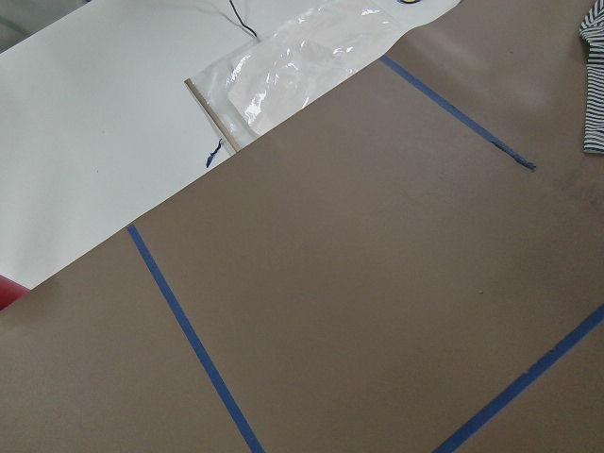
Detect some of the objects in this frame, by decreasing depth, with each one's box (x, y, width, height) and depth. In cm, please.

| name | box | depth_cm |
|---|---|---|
| clear plastic bag | [191, 0, 210, 150] | 76.0 |
| blue tape strip | [380, 56, 156, 114] | 57.4 |
| red object | [0, 276, 28, 34] | 56.9 |
| striped cloth | [579, 0, 25, 154] | 55.4 |

